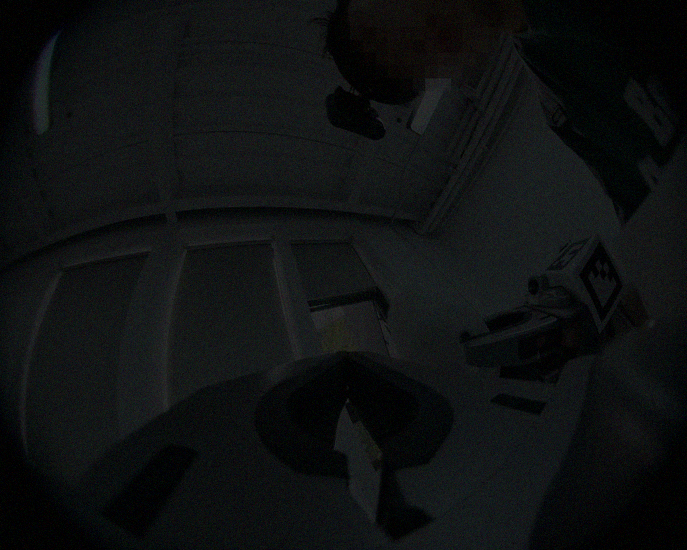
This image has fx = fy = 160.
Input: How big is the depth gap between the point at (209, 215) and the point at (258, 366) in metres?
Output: 0.35 m
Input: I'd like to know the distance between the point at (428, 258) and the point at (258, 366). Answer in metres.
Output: 1.84 m
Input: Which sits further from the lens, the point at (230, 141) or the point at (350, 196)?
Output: the point at (350, 196)
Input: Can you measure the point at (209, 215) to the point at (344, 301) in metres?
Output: 1.36 m
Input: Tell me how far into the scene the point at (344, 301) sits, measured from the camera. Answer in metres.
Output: 1.31 m
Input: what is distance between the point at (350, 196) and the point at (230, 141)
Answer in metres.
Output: 1.13 m
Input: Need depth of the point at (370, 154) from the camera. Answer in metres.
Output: 1.22 m
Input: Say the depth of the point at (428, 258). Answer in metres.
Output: 1.70 m
